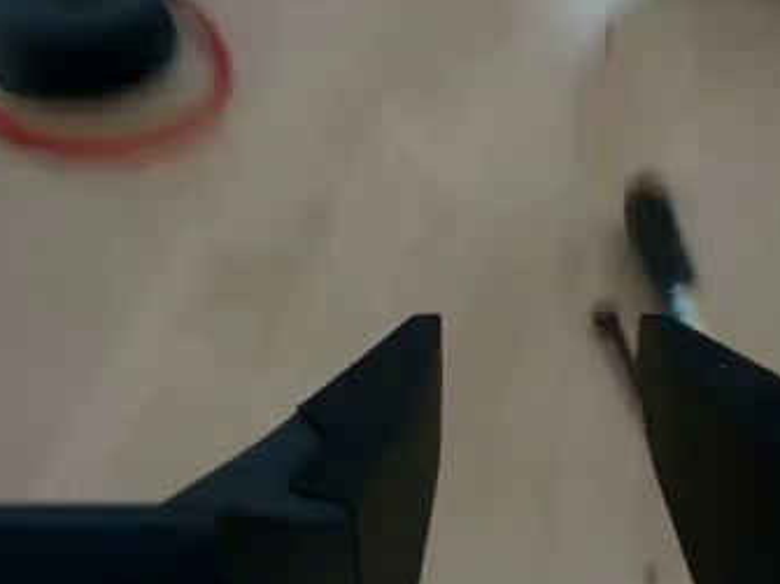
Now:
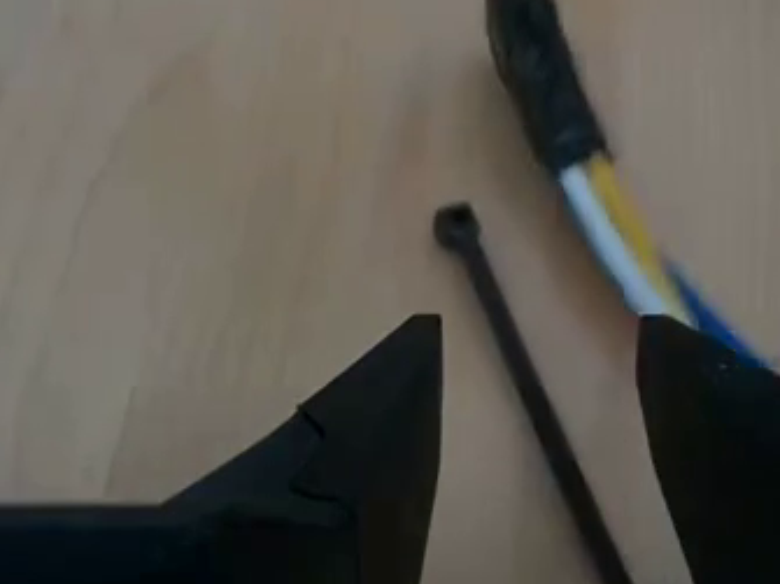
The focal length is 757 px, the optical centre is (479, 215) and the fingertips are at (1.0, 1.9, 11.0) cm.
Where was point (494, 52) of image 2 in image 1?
[627, 221]
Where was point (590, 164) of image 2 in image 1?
[690, 291]
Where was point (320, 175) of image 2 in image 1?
[521, 285]
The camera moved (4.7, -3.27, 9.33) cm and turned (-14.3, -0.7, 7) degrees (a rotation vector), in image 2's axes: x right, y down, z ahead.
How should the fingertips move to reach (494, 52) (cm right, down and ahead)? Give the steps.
Match in image 1: (627, 221)
Lens distortion: small
Corrected for the turn = (627, 221) rotated by (14.3, 0.7, -7) degrees = (629, 9)
Shift in x = 629 - 494 = 135 px
Pixels from centre = 629 - 479 = 150 px
Depth = (focal length * move right - pixels from centre * move ahead) / shift = (757 * 4.7 - 150 * 9.33) / 135 = (3557.9 - 1399.5) / 135 = 2158.4 / 135 = 16.0 cm
Right of the camera = (x - centre x) * depth / focal length = (494 - 479) * 16.0 / 757 = 0.3 cm
Down from the camera = (y - centre y) * depth / focal length = (52 - 215) * 16.0 / 757 = -3.4 cm
From the fingertips = (right, down, depth) - fingertips = (0.3, -3.4, 16.0) - (1.0, 1.9, 11.0) = (-0.7, -5.3, 5.0) cm
Is that point where the fingertips would close? no
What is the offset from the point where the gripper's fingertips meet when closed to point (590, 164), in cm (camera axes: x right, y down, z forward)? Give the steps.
Match in image 1: (690, 291)
Lens distortion: small
Corrected for the turn = (690, 291) rotated by (14.3, 0.7, -7) degrees = (698, 74)
Shift in x = 698 - 590 = 108 px
Pixels from centre = 698 - 479 = 219 px
Depth = (focal length * move right - pixels from centre * move ahead) / shift = (757 * 4.7 - 219 * 9.33) / 108 = (3557.9 - 2043.27) / 108 = 1514.63 / 108 = 14.0 cm
Right of the camera = (x - centre x) * depth / focal length = (590 - 479) * 14.0 / 757 = 2.1 cm
Down from the camera = (y - centre y) * depth / focal length = (164 - 215) * 14.0 / 757 = -0.9 cm
From the fingertips = (right, down, depth) - fingertips = (2.1, -0.9, 14.0) - (1.0, 1.9, 11.0) = (1.1, -2.8, 3.0) cm
Is that point where the fingertips would close? no
